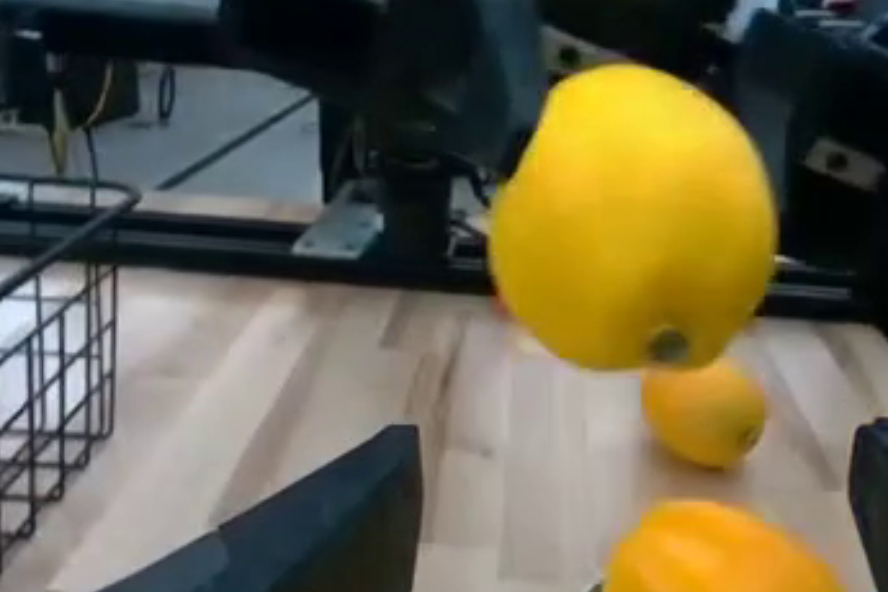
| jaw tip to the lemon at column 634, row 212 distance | 3.8 cm |
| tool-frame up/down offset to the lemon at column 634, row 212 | 2.7 cm up |
